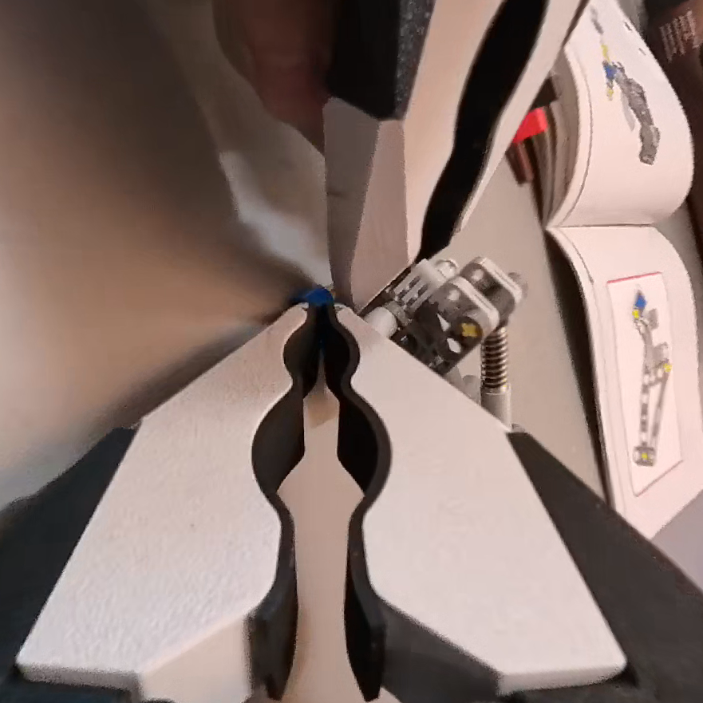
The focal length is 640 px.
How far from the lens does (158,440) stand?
0.091m

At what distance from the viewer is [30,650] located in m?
0.063

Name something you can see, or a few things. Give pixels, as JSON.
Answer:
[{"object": "small blue connector", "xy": [314, 297]}]

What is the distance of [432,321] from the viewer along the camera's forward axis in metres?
0.154

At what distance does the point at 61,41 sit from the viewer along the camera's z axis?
5.09 inches
